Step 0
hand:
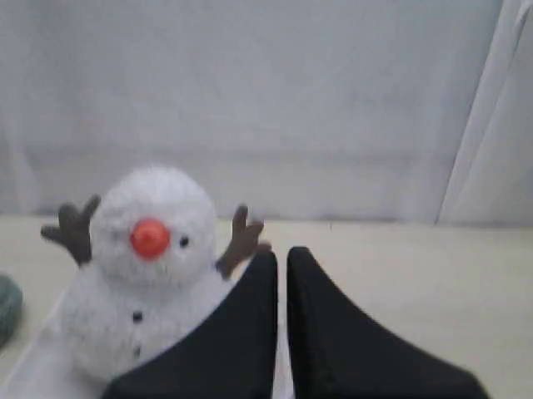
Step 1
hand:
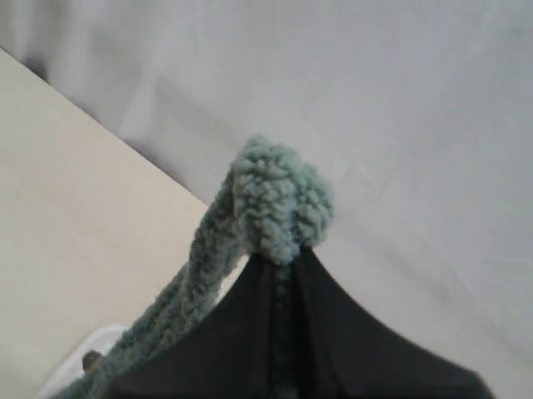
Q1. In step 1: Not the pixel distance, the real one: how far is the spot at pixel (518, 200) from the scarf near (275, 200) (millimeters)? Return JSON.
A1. {"estimate_mm": 406}

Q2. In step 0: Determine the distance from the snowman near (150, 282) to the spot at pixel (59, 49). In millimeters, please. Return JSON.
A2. {"estimate_mm": 482}

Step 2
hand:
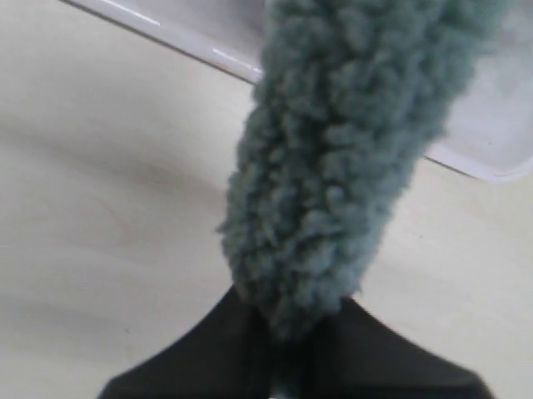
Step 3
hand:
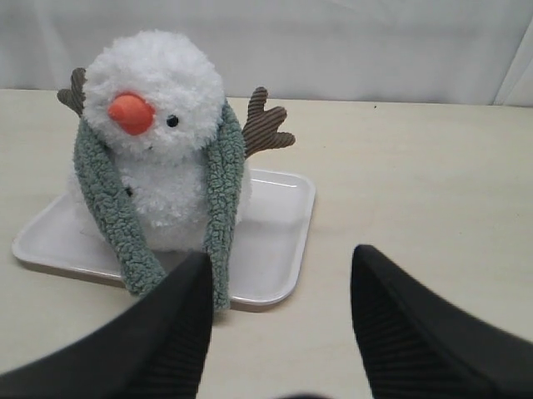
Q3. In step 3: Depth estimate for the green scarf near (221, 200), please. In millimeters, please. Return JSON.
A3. {"estimate_mm": 314}

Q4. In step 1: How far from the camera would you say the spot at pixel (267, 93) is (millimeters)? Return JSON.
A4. {"estimate_mm": 478}

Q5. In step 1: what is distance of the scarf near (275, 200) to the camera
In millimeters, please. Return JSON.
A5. {"estimate_mm": 113}

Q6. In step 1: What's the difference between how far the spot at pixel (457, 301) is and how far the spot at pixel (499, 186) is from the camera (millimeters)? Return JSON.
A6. {"estimate_mm": 93}

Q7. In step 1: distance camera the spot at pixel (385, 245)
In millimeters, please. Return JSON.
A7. {"estimate_mm": 519}

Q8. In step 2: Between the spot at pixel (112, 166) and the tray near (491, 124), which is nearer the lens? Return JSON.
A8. {"estimate": "spot at pixel (112, 166)"}

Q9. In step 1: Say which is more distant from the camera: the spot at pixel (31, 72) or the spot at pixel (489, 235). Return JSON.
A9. {"estimate": "spot at pixel (31, 72)"}

